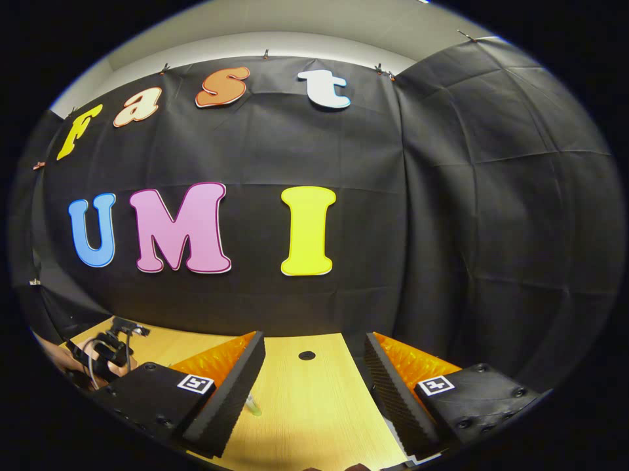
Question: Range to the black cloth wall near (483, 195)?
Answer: 17.3 inches

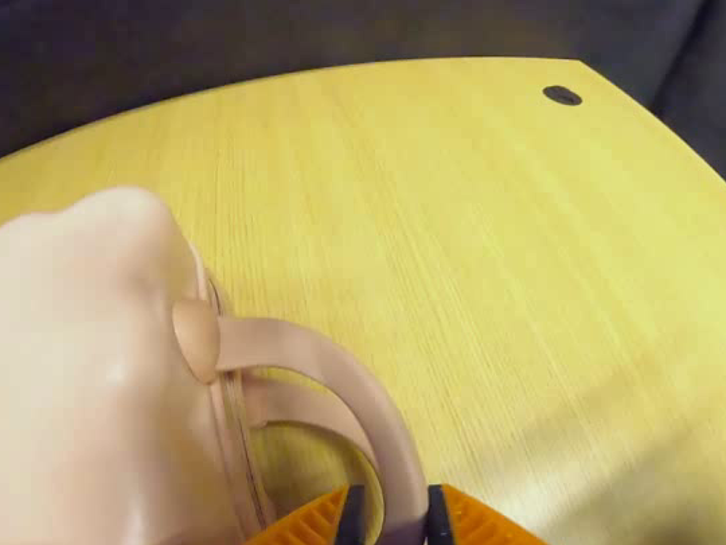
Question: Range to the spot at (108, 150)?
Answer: 14.1 inches

